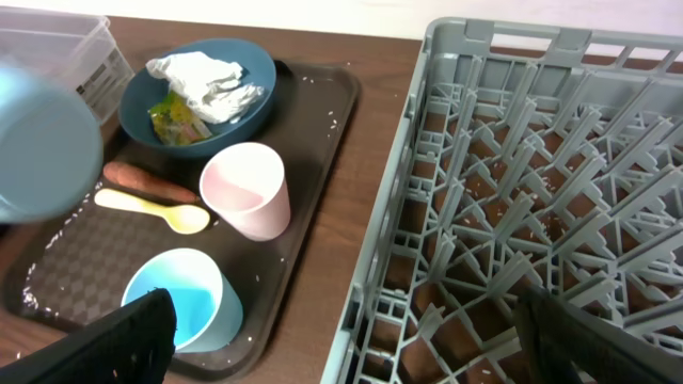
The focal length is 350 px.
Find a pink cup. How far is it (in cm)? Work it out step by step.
Location: (242, 182)
Opposite edges: (217, 154), (288, 225)
Size in the image = √((288 − 217)² + (225 − 154)²) = 100 px
Actual size ≈ 9.9 cm
Depth = focal length × actual size ÷ size in the image = 350 × 9.9 ÷ 100 = 34.6 cm
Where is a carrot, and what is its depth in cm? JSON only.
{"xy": [124, 175], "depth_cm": 39.9}
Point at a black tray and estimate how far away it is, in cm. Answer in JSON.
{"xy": [112, 239], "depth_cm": 38.3}
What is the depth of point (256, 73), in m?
0.471
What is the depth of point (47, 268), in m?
0.372
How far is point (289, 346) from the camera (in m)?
0.310
